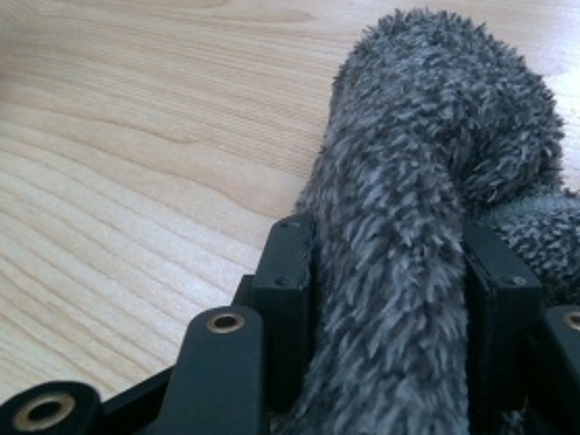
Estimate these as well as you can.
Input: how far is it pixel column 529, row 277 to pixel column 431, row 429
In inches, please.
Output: 1.2 inches.
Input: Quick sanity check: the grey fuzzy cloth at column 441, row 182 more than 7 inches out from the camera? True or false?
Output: False.
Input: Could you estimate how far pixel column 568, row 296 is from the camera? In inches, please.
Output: 3.4 inches.
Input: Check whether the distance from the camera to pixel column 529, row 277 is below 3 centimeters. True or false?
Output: False.
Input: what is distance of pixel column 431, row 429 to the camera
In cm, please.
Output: 5.5 centimeters.
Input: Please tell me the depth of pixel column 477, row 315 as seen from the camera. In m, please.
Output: 0.073 meters.
